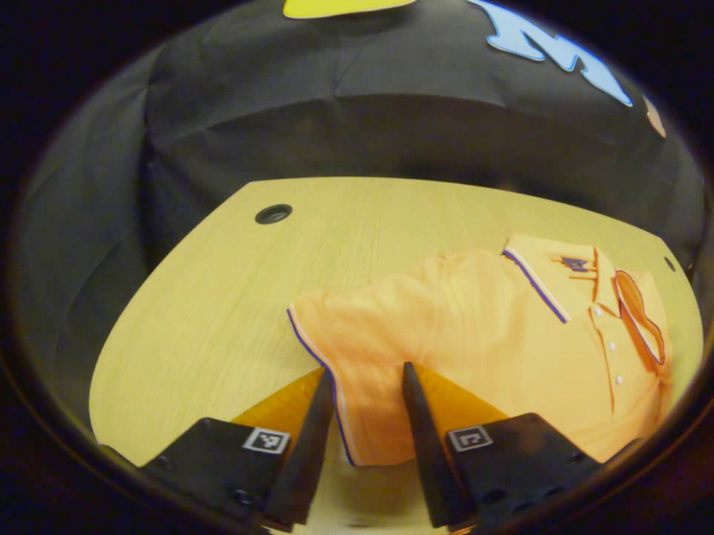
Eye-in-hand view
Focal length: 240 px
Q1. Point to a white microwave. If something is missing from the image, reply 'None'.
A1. None

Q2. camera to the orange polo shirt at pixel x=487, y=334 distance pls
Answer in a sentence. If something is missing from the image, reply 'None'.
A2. The orange polo shirt at pixel x=487, y=334 sits 160 mm from the camera.

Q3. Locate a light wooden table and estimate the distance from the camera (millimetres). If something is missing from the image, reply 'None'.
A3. x=219, y=297, 209 mm

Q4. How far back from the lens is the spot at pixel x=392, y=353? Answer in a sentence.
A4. Measured from the camera, the spot at pixel x=392, y=353 is 155 mm away.

